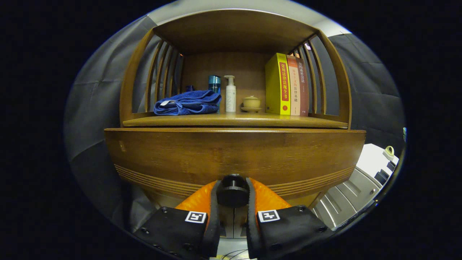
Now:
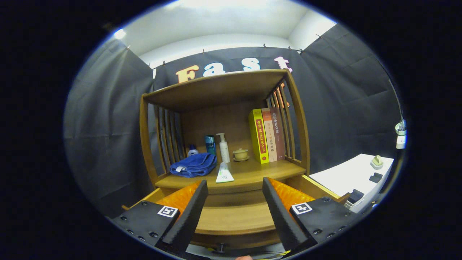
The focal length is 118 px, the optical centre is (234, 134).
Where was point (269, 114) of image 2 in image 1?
[295, 61]
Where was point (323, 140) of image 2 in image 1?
hidden
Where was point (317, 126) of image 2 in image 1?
hidden
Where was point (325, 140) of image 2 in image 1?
hidden
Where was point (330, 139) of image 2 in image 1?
hidden
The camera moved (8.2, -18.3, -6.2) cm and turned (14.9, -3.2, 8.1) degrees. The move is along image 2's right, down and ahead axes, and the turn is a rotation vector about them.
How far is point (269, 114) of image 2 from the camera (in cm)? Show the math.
Match in image 1: (295, 61)
Lens distortion: too large to triangulate
Depth ≈ 48.6 cm
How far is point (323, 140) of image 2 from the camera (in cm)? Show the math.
Match in image 1: hidden, so can't triangulate
Depth ≈ 99.2 cm
